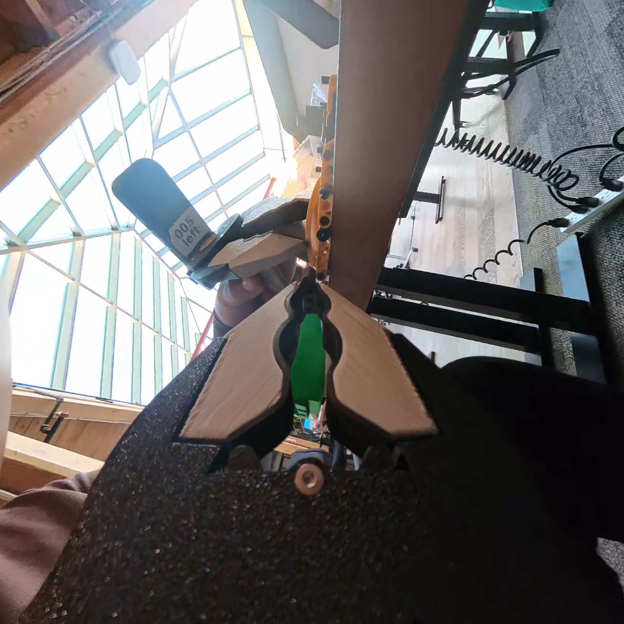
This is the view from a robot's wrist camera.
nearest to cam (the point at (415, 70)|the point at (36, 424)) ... the point at (415, 70)
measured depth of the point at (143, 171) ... 0.214 meters
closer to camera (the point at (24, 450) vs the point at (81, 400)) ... the point at (24, 450)
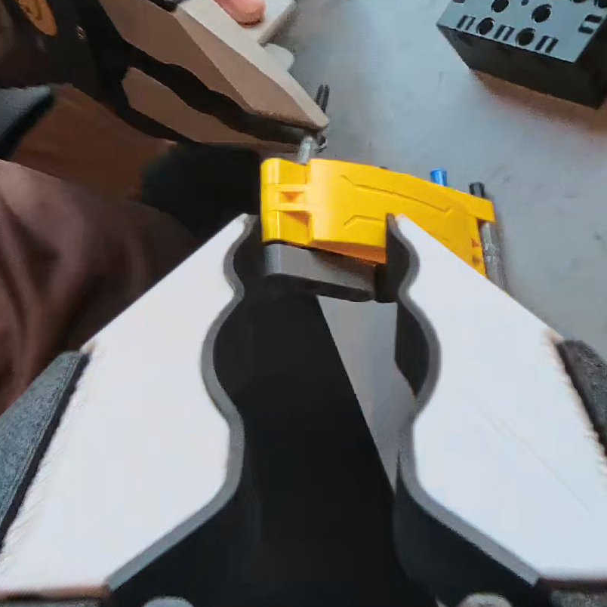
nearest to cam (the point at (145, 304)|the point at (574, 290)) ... the point at (145, 304)
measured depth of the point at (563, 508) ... 0.070 meters
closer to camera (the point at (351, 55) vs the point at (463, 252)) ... the point at (463, 252)
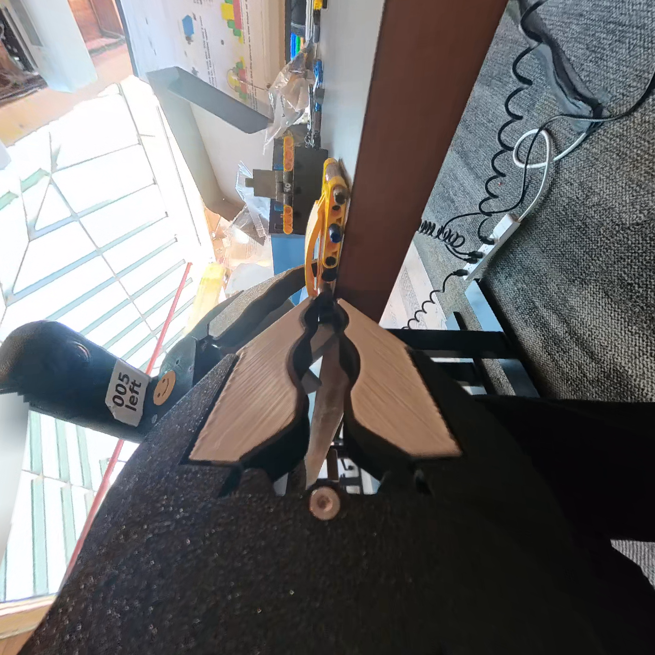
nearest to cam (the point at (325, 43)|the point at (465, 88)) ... the point at (465, 88)
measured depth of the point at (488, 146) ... 1.023 meters
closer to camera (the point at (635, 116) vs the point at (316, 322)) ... the point at (316, 322)
